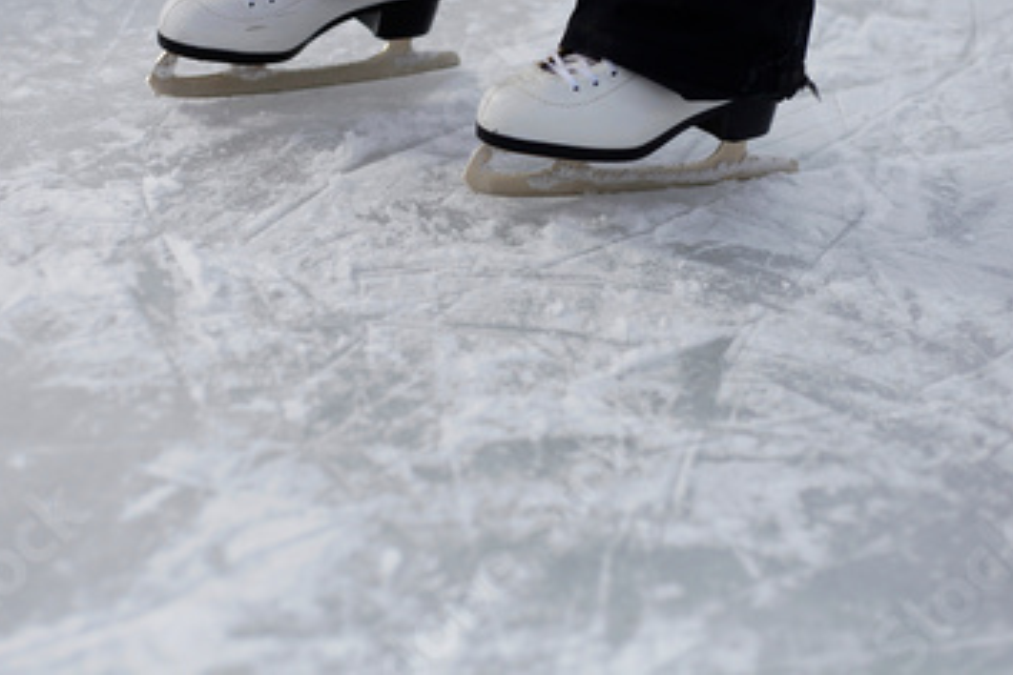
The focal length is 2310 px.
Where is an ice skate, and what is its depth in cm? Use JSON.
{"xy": [608, 132], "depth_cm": 186.9}
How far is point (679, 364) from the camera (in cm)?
167.6
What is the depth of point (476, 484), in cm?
154.3
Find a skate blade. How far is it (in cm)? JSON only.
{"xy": [622, 175], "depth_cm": 192.6}
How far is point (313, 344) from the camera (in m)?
1.67
